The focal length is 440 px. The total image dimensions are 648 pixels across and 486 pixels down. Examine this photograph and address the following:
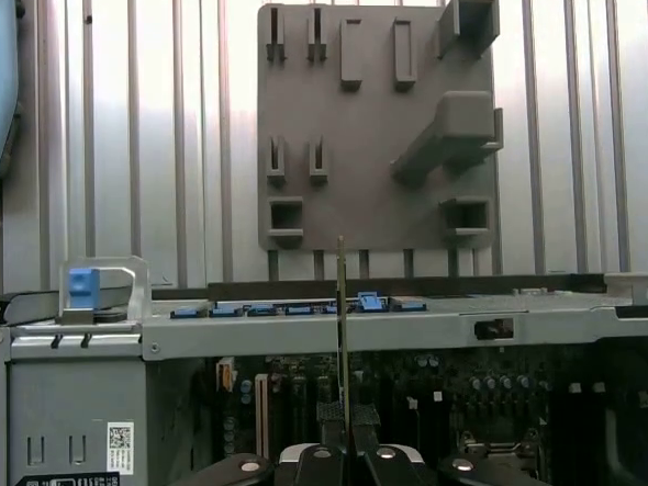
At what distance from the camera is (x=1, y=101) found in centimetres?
34.1

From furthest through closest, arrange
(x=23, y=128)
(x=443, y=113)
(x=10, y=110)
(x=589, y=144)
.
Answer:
1. (x=589, y=144)
2. (x=23, y=128)
3. (x=10, y=110)
4. (x=443, y=113)

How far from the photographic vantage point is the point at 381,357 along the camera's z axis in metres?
0.360

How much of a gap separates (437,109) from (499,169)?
0.167 metres

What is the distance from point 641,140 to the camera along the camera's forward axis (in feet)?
1.324

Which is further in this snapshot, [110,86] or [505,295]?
[110,86]

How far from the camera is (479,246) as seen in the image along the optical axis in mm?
389

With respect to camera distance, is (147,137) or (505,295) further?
(147,137)

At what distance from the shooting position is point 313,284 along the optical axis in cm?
36.7

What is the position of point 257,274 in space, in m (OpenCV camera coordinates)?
(-0.058, 0.028, 0.378)

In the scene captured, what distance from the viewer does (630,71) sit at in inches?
16.05

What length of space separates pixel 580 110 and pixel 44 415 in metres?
0.468

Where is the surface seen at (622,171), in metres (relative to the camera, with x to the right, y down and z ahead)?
(0.274, -0.065, 0.401)

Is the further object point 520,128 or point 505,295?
point 520,128

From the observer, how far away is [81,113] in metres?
0.380

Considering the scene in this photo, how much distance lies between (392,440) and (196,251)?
0.755 feet

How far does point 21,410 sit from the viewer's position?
8.04 inches

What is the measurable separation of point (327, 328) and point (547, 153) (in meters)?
0.302

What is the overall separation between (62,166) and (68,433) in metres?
0.257

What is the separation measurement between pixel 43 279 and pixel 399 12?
39.1 centimetres

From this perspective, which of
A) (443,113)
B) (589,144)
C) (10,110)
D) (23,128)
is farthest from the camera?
(589,144)

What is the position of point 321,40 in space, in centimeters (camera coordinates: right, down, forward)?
(-0.2, -16.8, 36.5)

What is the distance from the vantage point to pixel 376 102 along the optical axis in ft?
1.267
